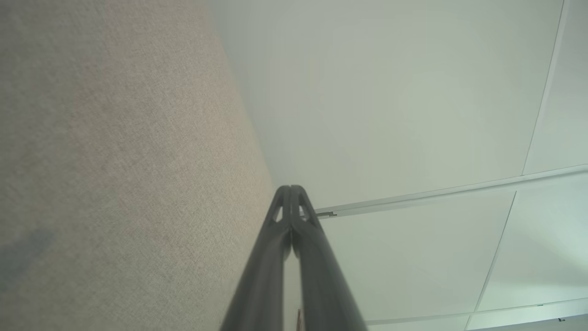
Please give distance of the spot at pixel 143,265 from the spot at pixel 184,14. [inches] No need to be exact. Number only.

12

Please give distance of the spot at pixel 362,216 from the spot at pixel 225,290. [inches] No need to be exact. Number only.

33

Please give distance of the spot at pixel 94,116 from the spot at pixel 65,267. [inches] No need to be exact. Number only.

4

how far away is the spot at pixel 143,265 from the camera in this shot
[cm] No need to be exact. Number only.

17

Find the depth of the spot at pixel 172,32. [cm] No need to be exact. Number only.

24

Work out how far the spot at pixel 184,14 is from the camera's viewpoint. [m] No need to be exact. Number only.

0.28

